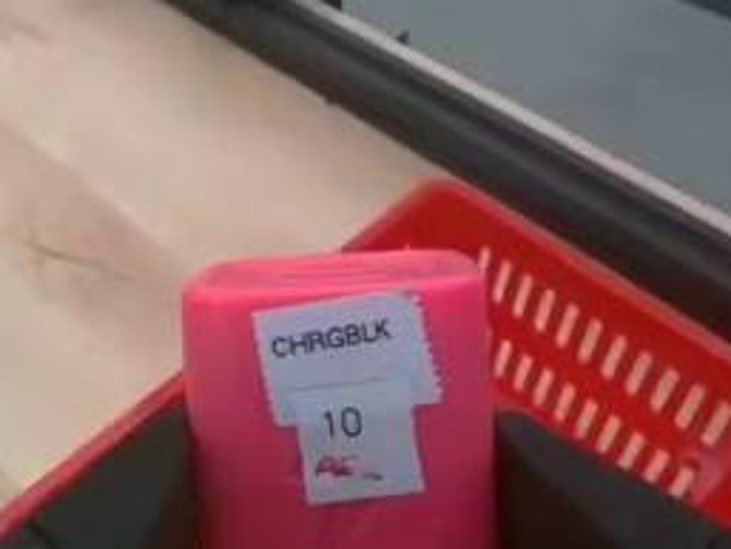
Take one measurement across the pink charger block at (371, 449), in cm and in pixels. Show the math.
Real size ~ 2.9 cm
Endpoints: (197, 458), (490, 443)
Size in pixels = sqrt((490 - 197)**2 + (458 - 443)**2) = 293 px
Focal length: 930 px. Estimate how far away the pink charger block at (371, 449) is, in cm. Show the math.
Distance from the camera = focal length * real size / size in pixels = 930 * 2.9 / 293 = 9.2 cm
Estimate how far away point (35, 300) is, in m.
0.314
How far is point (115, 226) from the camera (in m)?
0.333
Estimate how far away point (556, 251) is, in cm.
23.3
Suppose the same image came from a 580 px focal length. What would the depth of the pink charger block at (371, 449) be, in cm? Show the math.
Distance from the camera = focal length * real size / size in pixels = 580 * 2.9 / 293 = 5.7 cm
